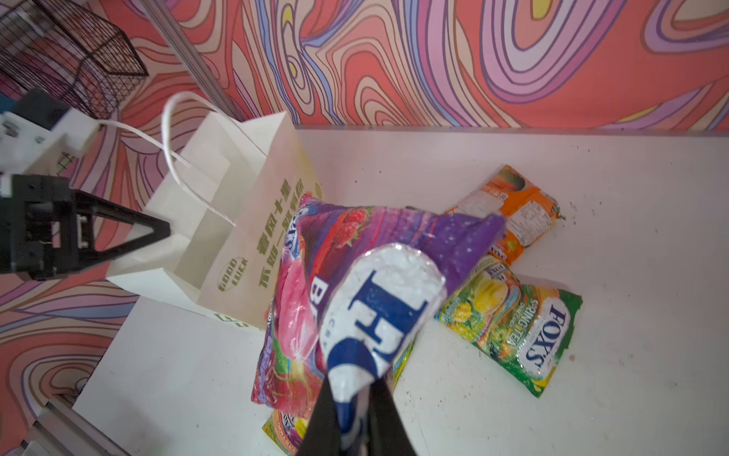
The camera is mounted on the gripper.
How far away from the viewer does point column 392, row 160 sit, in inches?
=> Approximately 22.4 inches.
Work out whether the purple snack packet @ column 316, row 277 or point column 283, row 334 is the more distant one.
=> Point column 283, row 334.
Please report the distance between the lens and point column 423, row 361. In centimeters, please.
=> Approximately 37.4 centimeters.
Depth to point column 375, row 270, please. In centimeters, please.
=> Approximately 7.4 centimeters.
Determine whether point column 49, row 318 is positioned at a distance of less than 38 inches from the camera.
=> Yes.
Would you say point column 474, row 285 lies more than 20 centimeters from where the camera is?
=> Yes.
